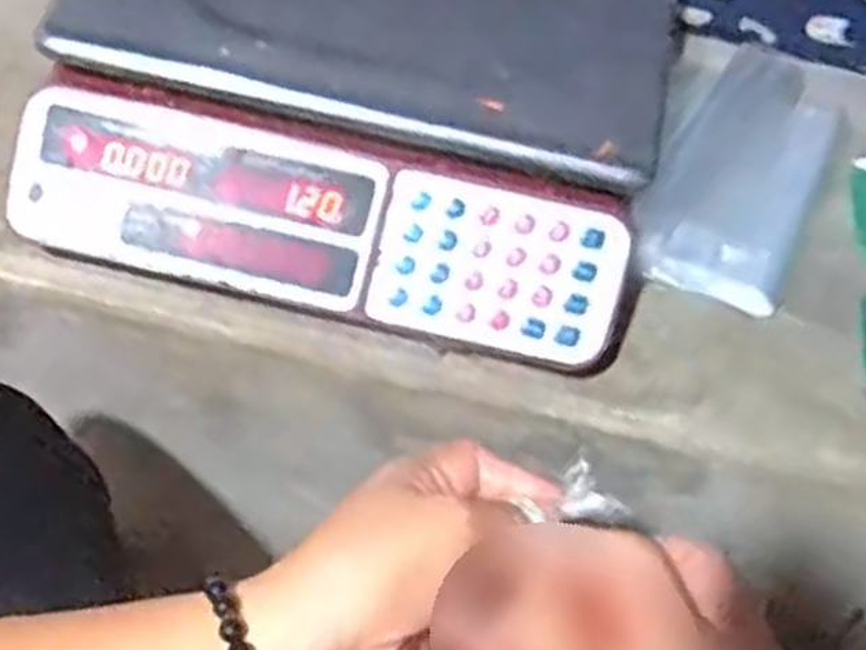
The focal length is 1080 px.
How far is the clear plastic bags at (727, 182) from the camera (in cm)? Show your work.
Endpoints: (782, 59), (690, 294)
Actual span ≈ 16.3 cm
Apparent span = √((782 − 690)² + (294 − 59)²) = 252 px
Distance = focal length × actual span ÷ apparent span = 1080 × 16.3 ÷ 252 = 69.9 cm
